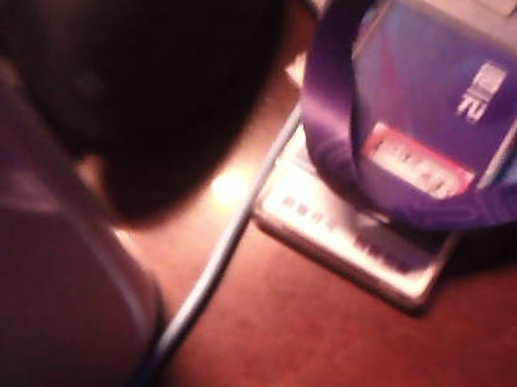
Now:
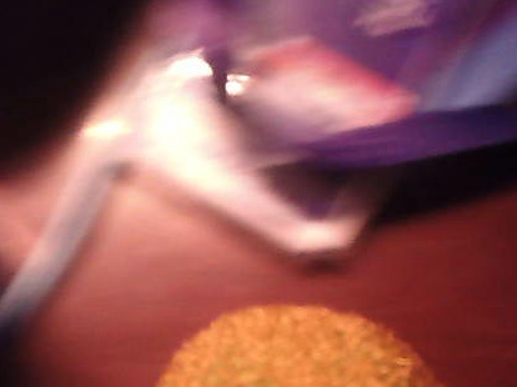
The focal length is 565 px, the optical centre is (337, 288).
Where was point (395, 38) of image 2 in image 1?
[465, 128]
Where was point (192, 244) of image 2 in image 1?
[303, 290]
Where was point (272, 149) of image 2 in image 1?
[367, 216]
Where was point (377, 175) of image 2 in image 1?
[450, 237]
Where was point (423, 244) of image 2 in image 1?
[487, 293]
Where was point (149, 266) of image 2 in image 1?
[269, 307]
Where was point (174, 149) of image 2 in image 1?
[290, 215]
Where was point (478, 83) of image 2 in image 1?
out of view
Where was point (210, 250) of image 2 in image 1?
[316, 295]
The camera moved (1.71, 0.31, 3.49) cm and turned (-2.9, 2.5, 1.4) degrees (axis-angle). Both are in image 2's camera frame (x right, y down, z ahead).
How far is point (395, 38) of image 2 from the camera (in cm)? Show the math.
Same point in image 1: (465, 128)
Lens distortion: small
Without the rotation = (465, 128) rotated by (2.9, -2.5, -1.4) degrees = (437, 95)
Disparity in y = 95 − 38 = 57 px
Pixels from centre = 95 − 288 = -193 px
Depth = (focal length × move down − pixels from centre × move ahead) / disparity = (565 × 0.31 − (-193) × 3.49) / 57 = (175.15 − (-673.57)) / 57 = 848.72 / 57 = 14.9 cm
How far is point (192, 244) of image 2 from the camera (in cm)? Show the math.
Same point in image 1: (303, 290)
Lens distortion: small
Without the rotation = (303, 290) rotated by (2.9, -2.5, -1.4) degrees = (278, 262)
Disparity in x = 278 − 192 = 86 px
Pixels from centre = 278 − 337 = -59 px
Depth = (focal length × move right − pixels from centre × move ahead) / disparity = (565 × 1.71 − (-59) × 3.49) / 86 = (966.15 − (-205.91)) / 86 = 1172.06 / 86 = 13.6 cm
